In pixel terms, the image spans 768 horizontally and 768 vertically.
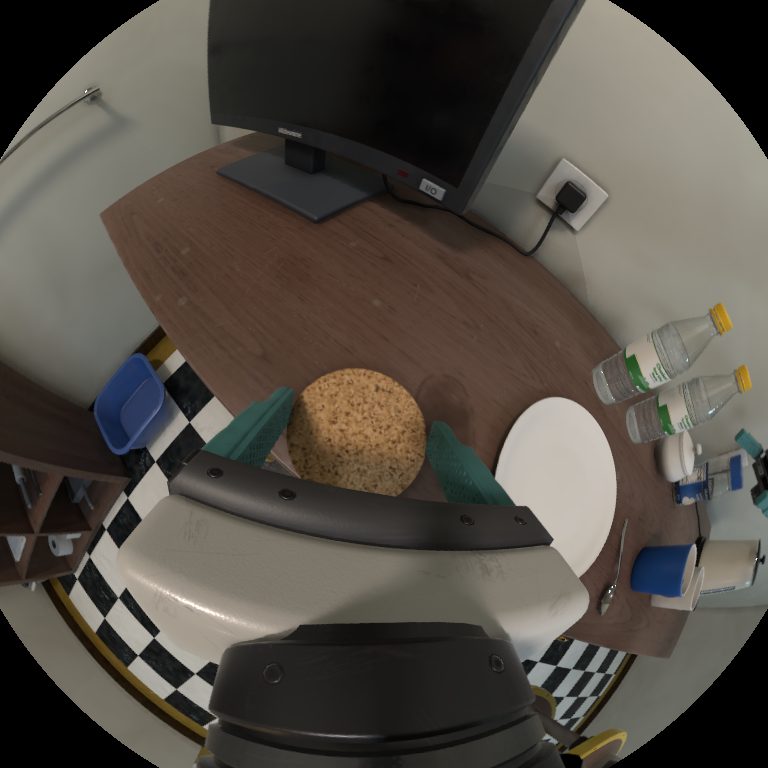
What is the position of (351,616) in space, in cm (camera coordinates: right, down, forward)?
(-0.5, 3.9, 3.3)

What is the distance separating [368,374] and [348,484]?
0.265 ft

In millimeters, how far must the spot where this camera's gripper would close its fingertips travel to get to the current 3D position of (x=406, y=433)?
33

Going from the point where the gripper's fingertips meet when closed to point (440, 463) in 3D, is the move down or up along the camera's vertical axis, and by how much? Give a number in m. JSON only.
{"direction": "down", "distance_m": 0.023}

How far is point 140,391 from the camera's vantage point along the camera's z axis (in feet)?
2.750

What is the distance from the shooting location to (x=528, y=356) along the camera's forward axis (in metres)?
0.276

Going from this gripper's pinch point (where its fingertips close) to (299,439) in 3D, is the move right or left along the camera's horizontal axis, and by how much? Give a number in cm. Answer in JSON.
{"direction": "left", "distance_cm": 4.1}

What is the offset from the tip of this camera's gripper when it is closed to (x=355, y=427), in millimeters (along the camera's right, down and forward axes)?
(-4, 4, 0)

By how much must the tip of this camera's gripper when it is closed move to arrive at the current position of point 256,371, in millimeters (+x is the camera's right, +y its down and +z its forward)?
(-90, -36, 22)

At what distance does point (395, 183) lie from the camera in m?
0.359

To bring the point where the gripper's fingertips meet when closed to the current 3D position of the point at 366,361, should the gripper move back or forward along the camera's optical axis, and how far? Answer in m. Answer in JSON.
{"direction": "forward", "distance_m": 0.046}

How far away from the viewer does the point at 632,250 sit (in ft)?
0.791

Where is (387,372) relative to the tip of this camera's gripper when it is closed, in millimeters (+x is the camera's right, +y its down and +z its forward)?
(18, -36, 47)

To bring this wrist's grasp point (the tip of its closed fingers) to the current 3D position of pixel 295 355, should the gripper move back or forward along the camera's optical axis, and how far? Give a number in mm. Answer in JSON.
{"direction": "forward", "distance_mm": 35}

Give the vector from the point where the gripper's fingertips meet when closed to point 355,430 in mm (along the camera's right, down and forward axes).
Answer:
(-4, 6, -1)

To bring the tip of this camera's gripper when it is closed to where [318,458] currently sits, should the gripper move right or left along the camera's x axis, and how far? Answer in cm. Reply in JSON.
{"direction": "left", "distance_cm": 2.8}

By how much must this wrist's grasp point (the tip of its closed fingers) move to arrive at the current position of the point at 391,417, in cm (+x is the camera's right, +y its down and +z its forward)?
(2.1, -0.2, 0.8)

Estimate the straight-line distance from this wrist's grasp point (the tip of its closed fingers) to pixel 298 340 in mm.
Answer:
96

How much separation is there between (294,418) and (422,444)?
0.302 feet

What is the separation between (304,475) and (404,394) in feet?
0.303
